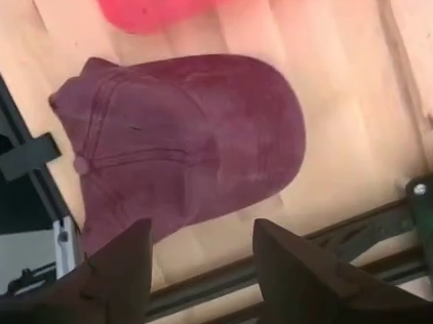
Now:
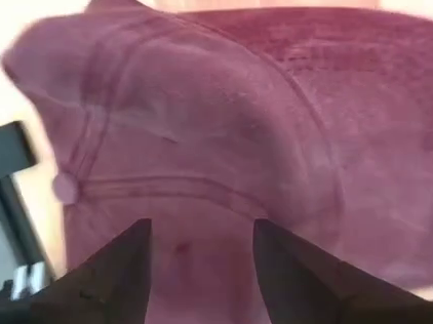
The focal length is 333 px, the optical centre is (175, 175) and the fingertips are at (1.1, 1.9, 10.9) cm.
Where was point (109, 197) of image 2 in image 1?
[107, 166]
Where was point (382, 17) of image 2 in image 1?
[227, 58]
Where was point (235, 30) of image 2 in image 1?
[159, 72]
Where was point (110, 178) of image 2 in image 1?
[106, 156]
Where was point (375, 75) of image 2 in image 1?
[224, 87]
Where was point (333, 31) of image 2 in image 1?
[205, 67]
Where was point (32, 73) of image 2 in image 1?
[66, 104]
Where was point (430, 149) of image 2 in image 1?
[250, 116]
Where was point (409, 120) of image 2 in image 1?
[240, 105]
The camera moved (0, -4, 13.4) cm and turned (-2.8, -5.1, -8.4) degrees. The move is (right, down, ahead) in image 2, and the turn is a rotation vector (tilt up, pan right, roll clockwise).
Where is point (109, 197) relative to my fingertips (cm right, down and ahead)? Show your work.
Same point in image 1: (107, 166)
Lens distortion: small
Without the rotation = (107, 166) rotated by (2.8, 5.1, 8.4) degrees = (140, 142)
Parallax in y = 142 - 197 = -55 px
Pixels from centre = 142 - 175 = -33 px
Depth = (focal length · move down - pixels from centre · move ahead) / parallax = (333 · (-4) - (-33) · 13.4) / (-55) = (-1332 - (-442.2)) / (-55) = -889.8 / (-55) = 16.2 cm
Right of the camera = (x - centre x) · depth / focal length = (109 - 175) · 16.2 / 333 = -3.2 cm
Down from the camera = (y - centre y) · depth / focal length = (197 - 175) · 16.2 / 333 = 1.1 cm
Offset = (right, down, depth) - fingertips = (-3.2, 1.1, 16.2) - (1.1, 1.9, 10.9) = (-4.3, -0.8, 5.3) cm
Is that point where the fingertips would close? no
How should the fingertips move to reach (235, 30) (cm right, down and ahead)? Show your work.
Same point in image 1: (159, 72)
Lens distortion: small
Without the rotation = (159, 72) rotated by (2.8, 5.1, 8.4) degrees = (205, 55)
Parallax in x = 205 - 235 = -30 px
Pixels from centre = 205 - 175 = 30 px
Depth = (focal length · move right - pixels from centre · move ahead) / parallax = (333 · 0 - 30 · 13.4) / (-30) = (0 - 402) / (-30) = -402 / (-30) = 13.4 cm
Right of the camera = (x - centre x) · depth / focal length = (235 - 175) · 13.4 / 333 = 2.4 cm
Down from the camera = (y - centre y) · depth / focal length = (30 - 175) · 13.4 / 333 = -5.8 cm
Offset = (right, down, depth) - fingertips = (2.4, -5.8, 13.4) - (1.1, 1.9, 10.9) = (1.3, -7.7, 2.5) cm
Is that point where the fingertips would close? no
